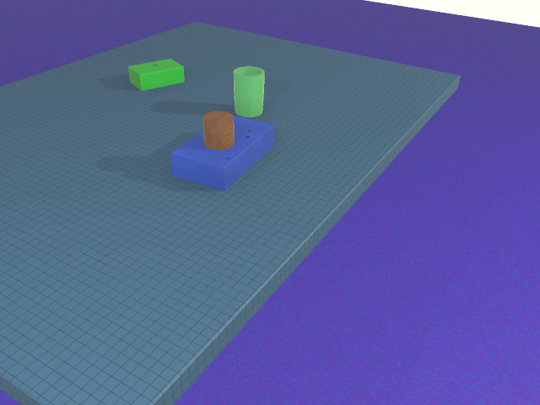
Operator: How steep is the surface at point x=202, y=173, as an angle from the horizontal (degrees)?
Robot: About 90°.
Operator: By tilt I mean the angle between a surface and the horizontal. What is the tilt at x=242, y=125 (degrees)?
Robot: About 0°.
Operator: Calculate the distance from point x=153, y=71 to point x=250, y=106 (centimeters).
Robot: About 23 cm.
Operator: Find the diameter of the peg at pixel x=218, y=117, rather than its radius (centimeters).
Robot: About 4 cm.
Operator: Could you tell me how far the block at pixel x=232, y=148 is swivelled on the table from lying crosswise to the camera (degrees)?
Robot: About 64°.
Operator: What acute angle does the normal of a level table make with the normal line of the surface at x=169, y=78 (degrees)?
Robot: About 90°.
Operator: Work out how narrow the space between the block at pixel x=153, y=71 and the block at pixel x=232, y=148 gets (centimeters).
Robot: About 24 cm.
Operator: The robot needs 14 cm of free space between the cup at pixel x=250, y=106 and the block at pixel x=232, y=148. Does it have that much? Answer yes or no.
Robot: No.
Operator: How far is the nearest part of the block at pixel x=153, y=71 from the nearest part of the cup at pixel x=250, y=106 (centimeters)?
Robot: About 16 cm.
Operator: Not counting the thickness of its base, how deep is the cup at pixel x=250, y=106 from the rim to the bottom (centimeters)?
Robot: About 7 cm.
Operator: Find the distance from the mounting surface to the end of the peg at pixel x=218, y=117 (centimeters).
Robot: About 4 cm.
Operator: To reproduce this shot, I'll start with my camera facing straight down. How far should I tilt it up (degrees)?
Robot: About 57°.
